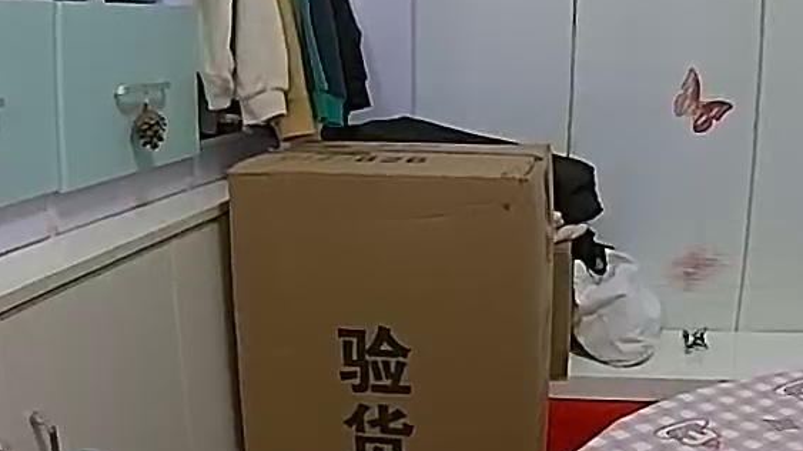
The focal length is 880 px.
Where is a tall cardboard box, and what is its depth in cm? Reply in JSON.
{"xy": [387, 274], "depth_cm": 120.5}
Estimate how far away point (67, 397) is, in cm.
87.5
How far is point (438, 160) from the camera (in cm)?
126.3
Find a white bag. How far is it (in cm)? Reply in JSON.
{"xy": [616, 314], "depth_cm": 165.5}
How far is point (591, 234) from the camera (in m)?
1.732
